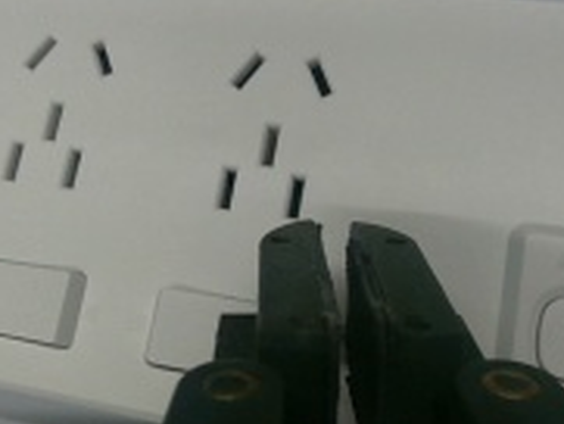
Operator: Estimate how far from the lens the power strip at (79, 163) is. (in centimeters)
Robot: 12.9 cm
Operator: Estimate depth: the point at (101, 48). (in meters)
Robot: 0.137 m
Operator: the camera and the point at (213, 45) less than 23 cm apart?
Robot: Yes
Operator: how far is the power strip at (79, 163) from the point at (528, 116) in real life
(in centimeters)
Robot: 8.2 cm
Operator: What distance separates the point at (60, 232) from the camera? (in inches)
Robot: 4.9 in
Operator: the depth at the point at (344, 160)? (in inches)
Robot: 4.7 in
